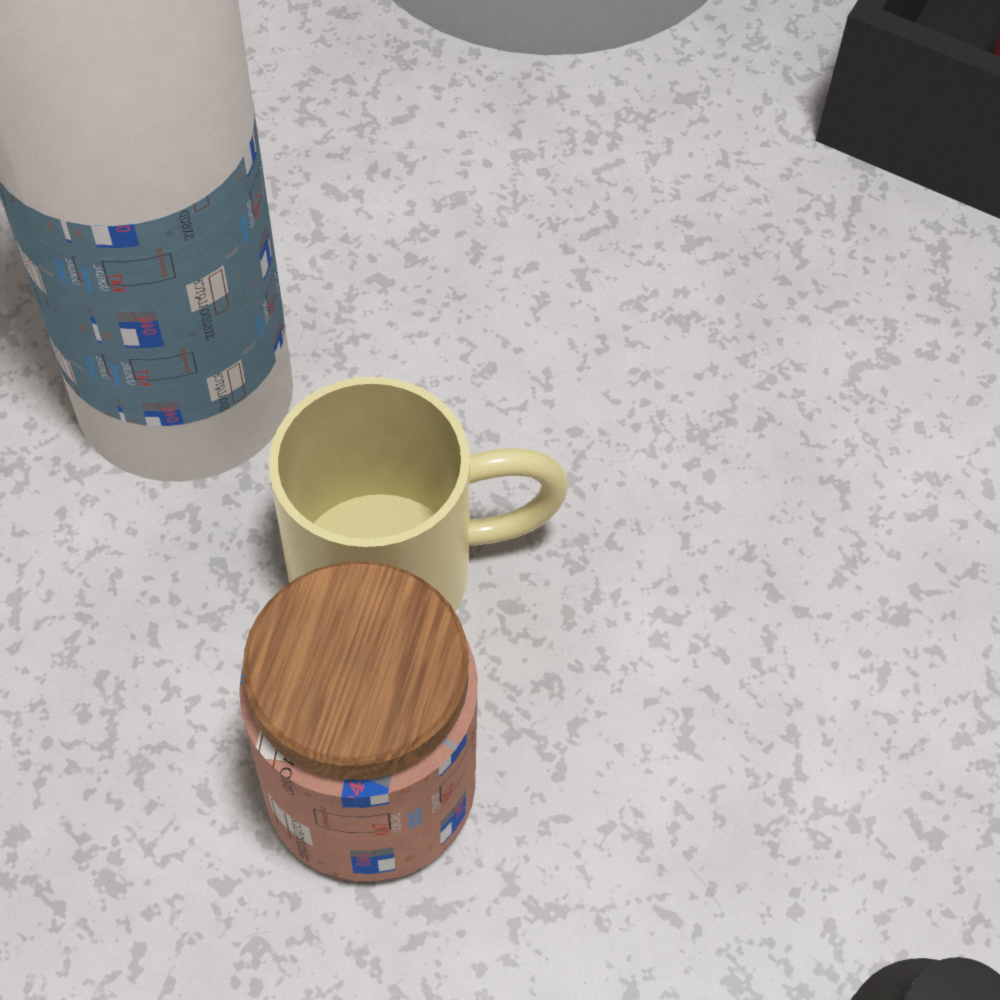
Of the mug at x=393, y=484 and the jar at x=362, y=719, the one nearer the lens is the jar.
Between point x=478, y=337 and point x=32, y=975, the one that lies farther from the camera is point x=478, y=337.
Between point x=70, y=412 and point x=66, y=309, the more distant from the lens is point x=70, y=412.
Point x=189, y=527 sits 66.4 cm from the camera.
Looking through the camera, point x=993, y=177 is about 73.5 cm away.
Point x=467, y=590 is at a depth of 65.2 cm.
